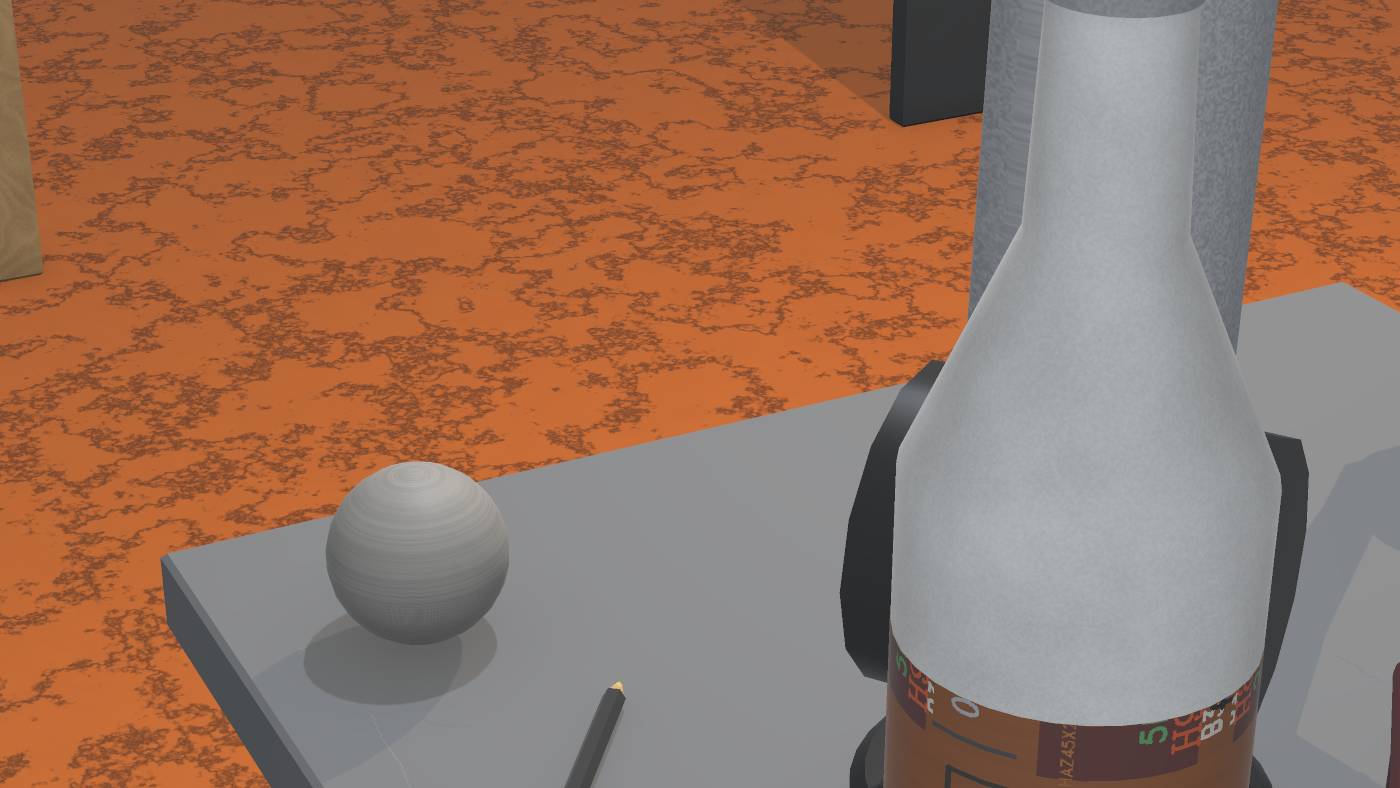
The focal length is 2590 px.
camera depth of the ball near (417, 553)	0.78 metres
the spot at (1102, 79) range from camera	0.47 metres
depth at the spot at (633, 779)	0.74 metres
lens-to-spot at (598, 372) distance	2.72 metres
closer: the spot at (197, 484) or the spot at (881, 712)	The spot at (881, 712)
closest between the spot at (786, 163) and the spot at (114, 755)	The spot at (114, 755)
